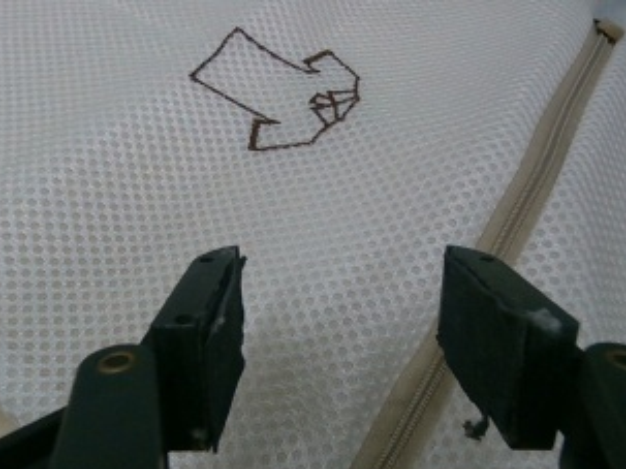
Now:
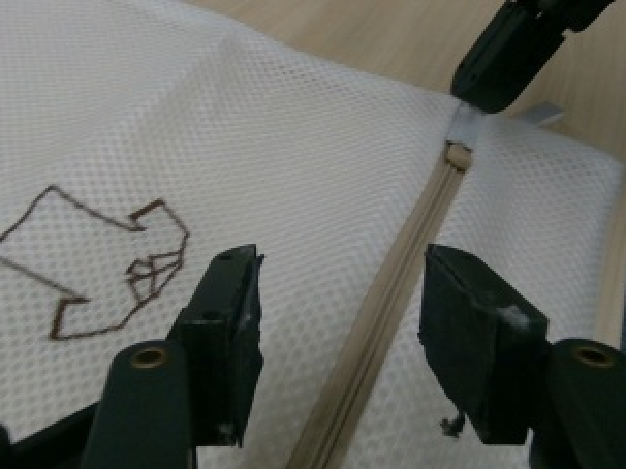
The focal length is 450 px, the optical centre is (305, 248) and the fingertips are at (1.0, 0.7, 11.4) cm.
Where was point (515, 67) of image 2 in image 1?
out of view
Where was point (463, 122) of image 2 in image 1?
[612, 2]
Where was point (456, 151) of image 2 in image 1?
[605, 26]
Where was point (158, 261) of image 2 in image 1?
[336, 95]
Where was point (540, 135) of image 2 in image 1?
out of view
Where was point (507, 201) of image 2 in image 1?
out of view
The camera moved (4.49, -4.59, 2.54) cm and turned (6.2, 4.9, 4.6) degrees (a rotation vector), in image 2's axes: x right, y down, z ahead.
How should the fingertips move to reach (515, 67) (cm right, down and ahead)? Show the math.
Match in image 1: out of view, so can't triangulate
Estimated depth ≈ 18.3 cm
Right of the camera = (x − centre x) × depth ÷ focal length = (515 − 305) × 18.3 ÷ 450 = 8.5 cm
Down from the camera = (y − centre y) × depth ÷ focal length = (67 − 248) × 18.3 ÷ 450 = -7.4 cm
Offset = (right, down, depth) − fingertips = (8.5, -7.4, 18.3) − (1.0, 0.7, 11.4) = (7.5, -8.1, 6.9) cm
Would closing now pinch that exact spot? no
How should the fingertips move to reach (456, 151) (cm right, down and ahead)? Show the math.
Match in image 1: (605, 26)
Lens distortion: small
Without the rotation = (605, 26) rotated by (-6.2, -4.9, -4.6) degrees = (525, 73)
Parallax in y = 73 − 151 = -78 px
Pixels from centre = 73 − 248 = -175 px
Depth = (focal length × move down − pixels from centre × move ahead) ÷ parallax = (450 × (-4.59) − (-175) × 2.54) ÷ (-78) = (-2065.5 − (-444.5)) ÷ (-78) = -1621 ÷ (-78) = 20.8 cm
Right of the camera = (x − centre x) × depth ÷ focal length = (456 − 305) × 20.8 ÷ 450 = 7.0 cm
Down from the camera = (y − centre y) × depth ÷ focal length = (151 − 248) × 20.8 ÷ 450 = -4.5 cm
Offset = (right, down, depth) − fingertips = (7.0, -4.5, 20.8) − (1.0, 0.7, 11.4) = (6.0, -5.2, 9.4) cm
Would closing now pinch that exact spot? no
